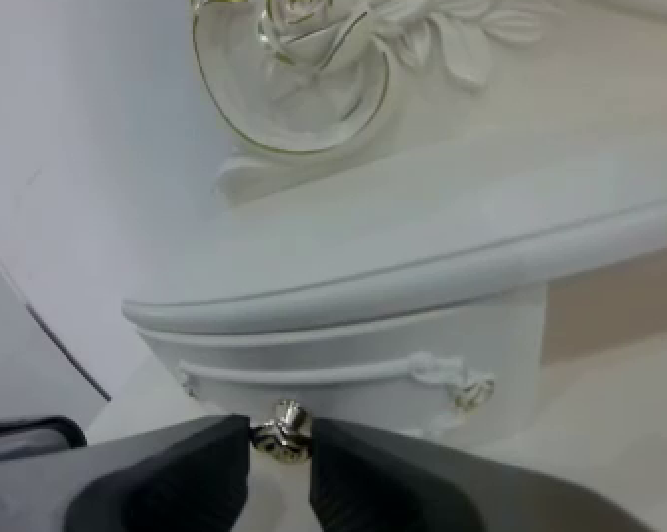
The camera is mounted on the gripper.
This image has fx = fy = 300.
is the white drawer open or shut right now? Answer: The white drawer looks shut.
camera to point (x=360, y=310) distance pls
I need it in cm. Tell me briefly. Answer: Measured from the camera, point (x=360, y=310) is 8.0 centimeters away.
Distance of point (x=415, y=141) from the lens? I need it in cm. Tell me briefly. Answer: The z-distance from the camera to point (x=415, y=141) is 17.7 centimeters.
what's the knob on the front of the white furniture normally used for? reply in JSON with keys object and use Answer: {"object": "knob", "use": "pulling the drawer"}
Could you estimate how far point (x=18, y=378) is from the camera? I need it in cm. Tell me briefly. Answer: Along the camera's viewing axis, point (x=18, y=378) is 49.2 centimeters out.
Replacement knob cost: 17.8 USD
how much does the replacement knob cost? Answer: The replacement knob costs 17.8 USD.
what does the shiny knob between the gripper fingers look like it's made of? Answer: Polished metal
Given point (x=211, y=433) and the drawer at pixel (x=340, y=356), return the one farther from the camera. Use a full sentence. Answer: Of point (x=211, y=433) and the drawer at pixel (x=340, y=356), the camera is farther from the drawer at pixel (x=340, y=356).
